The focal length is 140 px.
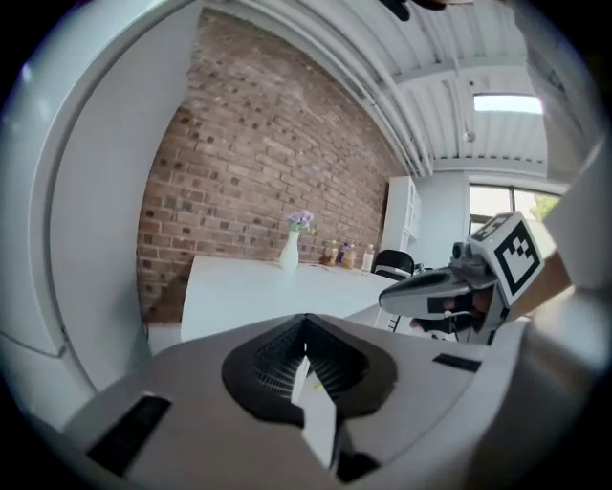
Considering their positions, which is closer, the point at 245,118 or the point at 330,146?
the point at 245,118

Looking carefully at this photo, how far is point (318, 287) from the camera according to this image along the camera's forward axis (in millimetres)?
574

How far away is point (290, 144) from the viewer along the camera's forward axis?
2.698ft

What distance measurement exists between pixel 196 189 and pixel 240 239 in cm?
33.8

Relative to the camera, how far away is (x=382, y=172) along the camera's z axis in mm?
1603

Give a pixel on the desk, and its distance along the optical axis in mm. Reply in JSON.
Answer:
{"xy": [259, 292], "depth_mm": 417}

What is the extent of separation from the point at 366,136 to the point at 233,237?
169.1 cm

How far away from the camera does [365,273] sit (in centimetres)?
96.3

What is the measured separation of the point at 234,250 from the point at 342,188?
3.230 feet

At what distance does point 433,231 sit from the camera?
2.067m

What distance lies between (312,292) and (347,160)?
47.31 inches

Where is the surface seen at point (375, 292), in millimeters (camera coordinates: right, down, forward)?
(338, 233, 644)

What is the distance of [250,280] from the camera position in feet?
1.612

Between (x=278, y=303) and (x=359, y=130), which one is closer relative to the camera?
(x=278, y=303)

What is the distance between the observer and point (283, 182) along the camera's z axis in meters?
0.846

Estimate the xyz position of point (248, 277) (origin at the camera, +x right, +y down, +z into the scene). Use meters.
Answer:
(-0.222, 0.125, 0.527)

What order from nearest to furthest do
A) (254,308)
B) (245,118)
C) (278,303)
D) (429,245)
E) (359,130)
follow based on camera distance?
(254,308)
(278,303)
(245,118)
(359,130)
(429,245)

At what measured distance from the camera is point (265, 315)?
30.3 cm
